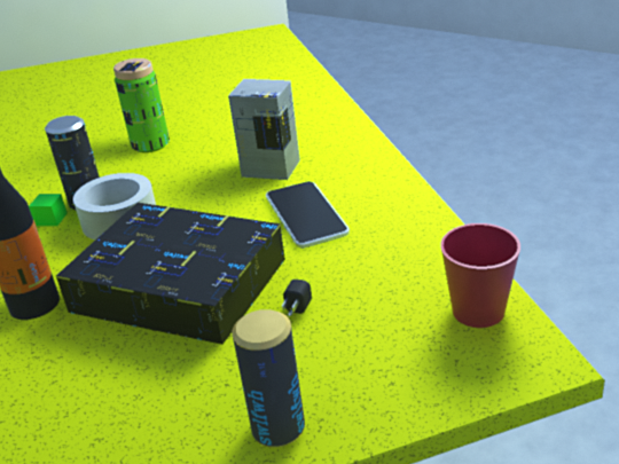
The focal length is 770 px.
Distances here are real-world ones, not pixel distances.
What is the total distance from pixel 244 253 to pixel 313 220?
0.167 meters

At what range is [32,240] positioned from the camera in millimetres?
925

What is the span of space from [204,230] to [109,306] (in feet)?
0.480

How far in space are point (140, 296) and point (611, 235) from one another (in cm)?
194.8

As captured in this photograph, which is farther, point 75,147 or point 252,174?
point 252,174

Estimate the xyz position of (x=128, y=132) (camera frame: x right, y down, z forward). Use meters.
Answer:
(-0.297, -0.165, 1.298)

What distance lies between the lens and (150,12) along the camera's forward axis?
172.4 cm

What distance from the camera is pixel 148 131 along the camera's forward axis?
128.5cm

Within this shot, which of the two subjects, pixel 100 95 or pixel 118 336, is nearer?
pixel 118 336

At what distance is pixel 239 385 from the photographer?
0.830 metres

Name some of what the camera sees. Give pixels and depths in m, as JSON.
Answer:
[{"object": "bottle", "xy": [8, 234], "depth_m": 0.899}, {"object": "box", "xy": [265, 128], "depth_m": 1.148}, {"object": "can", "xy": [269, 377], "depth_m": 0.698}]

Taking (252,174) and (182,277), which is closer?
(182,277)

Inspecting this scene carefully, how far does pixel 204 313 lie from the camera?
0.868 meters

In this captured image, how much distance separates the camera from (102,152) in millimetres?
1327

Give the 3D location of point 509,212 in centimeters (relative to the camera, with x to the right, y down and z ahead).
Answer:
(69.2, -6.7, 261.9)

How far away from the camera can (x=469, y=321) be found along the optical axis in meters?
0.861

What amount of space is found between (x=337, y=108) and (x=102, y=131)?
1.376ft

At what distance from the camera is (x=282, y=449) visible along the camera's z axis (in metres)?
0.751
